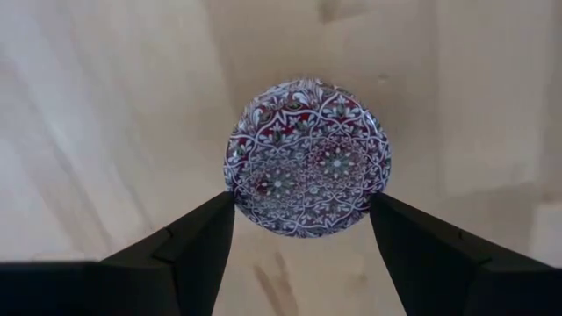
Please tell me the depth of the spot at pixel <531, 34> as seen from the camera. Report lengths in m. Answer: 0.118m.
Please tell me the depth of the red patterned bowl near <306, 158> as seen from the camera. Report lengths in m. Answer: 0.099m.
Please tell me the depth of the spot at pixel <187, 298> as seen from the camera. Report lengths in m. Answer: 0.066m.
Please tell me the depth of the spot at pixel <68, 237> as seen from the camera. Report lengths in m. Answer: 0.162m.
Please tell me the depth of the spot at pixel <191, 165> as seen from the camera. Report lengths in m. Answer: 0.143m.
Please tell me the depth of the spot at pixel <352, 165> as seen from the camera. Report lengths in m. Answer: 0.100m.
